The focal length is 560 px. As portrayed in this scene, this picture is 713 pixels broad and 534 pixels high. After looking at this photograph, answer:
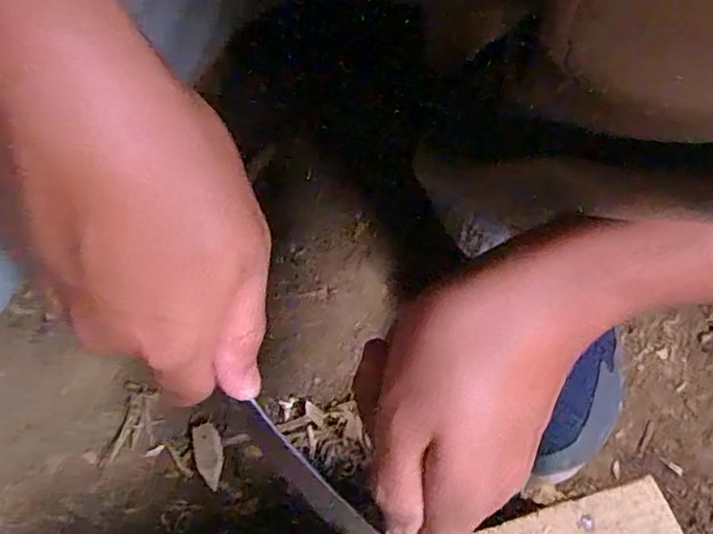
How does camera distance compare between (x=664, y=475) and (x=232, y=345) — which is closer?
(x=232, y=345)

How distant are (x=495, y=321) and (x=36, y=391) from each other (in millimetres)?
347

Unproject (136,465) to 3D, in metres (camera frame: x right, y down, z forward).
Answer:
(-0.145, 0.131, 0.370)

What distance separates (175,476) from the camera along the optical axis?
364mm

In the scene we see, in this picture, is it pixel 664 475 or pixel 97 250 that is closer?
pixel 97 250

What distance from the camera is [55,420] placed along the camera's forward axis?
383mm

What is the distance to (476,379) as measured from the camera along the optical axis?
7.33 inches

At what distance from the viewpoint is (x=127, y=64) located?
0.496ft

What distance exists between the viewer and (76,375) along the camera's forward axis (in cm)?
39.5

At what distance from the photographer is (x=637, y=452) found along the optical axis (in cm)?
35.6

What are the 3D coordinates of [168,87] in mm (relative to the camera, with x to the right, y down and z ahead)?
(-53, -50, 158)

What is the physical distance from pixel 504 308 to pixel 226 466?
25.1 cm

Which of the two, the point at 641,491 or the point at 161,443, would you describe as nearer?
the point at 641,491

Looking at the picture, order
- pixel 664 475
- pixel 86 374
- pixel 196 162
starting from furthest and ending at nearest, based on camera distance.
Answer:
pixel 86 374 → pixel 664 475 → pixel 196 162

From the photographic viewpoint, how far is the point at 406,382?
19.0cm

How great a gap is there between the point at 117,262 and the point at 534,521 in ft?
0.668

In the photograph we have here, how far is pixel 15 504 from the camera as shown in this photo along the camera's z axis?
36.5 centimetres

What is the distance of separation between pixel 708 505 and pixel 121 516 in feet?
1.193

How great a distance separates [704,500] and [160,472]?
341 millimetres

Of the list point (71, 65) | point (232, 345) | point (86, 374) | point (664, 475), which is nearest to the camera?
point (71, 65)

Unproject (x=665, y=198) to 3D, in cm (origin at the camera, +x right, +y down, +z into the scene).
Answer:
(8.6, -1.9, 15.7)

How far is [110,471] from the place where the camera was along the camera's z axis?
36.8cm
